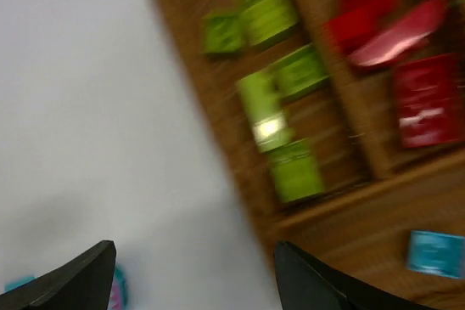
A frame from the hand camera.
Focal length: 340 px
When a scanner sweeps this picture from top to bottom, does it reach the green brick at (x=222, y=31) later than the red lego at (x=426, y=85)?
No.
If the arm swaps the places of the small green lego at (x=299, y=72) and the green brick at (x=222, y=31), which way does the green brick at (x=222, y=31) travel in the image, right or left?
Right.
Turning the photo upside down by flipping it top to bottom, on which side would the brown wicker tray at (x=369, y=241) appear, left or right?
Right.
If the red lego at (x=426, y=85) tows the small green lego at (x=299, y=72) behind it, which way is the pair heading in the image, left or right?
Right.
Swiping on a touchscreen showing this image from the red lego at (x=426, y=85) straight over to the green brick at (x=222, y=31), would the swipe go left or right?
Left.
